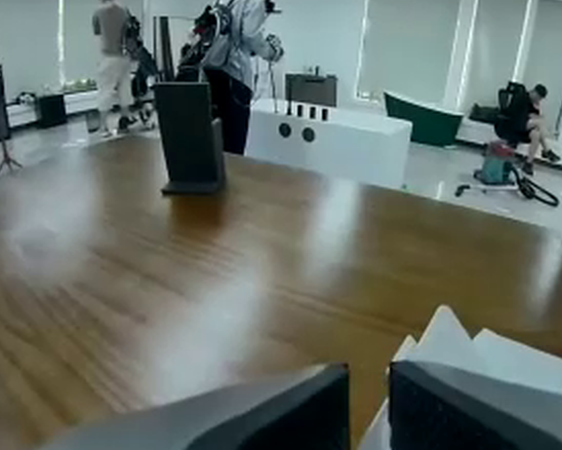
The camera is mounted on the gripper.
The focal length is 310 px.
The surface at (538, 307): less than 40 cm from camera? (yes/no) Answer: Yes.
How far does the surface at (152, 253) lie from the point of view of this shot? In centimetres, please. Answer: 33.0
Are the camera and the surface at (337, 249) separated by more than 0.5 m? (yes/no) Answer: No.
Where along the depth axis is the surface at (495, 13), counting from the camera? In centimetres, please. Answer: 297.4
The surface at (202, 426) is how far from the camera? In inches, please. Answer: 2.8
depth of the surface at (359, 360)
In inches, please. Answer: 8.2
